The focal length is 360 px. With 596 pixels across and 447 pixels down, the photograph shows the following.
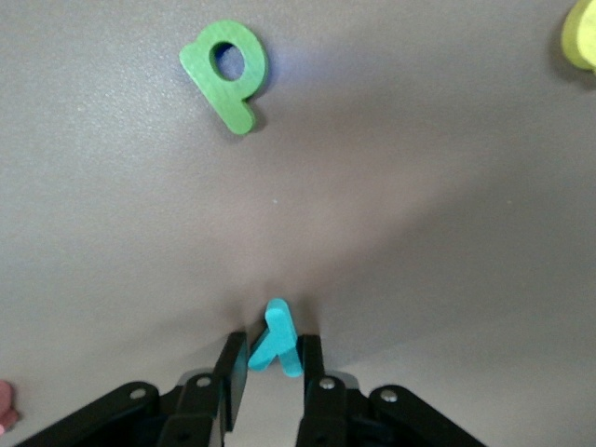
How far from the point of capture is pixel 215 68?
0.387ft

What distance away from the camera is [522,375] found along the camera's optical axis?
0.527 feet

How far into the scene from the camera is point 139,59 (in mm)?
121

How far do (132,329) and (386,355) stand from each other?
0.112 m

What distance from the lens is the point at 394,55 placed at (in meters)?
0.120

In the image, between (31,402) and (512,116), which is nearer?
(512,116)

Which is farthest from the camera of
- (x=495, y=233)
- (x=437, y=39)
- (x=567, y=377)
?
(x=567, y=377)

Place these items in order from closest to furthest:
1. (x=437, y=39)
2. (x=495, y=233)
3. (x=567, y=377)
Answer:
(x=437, y=39) → (x=495, y=233) → (x=567, y=377)

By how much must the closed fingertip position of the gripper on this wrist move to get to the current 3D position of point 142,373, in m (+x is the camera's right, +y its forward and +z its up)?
(-0.062, 0.001, -0.009)

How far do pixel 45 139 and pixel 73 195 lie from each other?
22 mm

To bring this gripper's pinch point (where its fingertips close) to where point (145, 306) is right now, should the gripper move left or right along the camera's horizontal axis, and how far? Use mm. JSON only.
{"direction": "left", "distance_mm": 55}

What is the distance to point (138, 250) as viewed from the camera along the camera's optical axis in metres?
0.144

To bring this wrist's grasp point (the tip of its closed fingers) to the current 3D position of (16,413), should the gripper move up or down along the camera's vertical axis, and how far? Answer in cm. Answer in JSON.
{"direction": "down", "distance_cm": 3.1}

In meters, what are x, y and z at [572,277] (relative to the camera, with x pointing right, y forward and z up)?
(0.110, 0.145, -0.021)

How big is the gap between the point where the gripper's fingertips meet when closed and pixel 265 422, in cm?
3.7

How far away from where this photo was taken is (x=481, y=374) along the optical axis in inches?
6.34

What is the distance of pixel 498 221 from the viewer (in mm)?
138

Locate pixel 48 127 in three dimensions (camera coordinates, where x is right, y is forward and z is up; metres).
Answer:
(-0.091, 0.129, 0.035)

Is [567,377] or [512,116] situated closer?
[512,116]

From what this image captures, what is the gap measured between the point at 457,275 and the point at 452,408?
7.0 cm

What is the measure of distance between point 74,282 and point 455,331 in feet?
0.534

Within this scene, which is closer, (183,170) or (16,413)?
(183,170)

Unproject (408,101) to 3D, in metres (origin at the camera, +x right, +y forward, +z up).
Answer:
(0.037, 0.124, 0.043)

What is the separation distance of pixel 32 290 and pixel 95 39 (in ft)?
0.345

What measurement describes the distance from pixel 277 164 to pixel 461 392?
0.436 feet

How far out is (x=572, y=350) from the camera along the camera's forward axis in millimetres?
156

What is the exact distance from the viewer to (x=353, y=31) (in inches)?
4.62
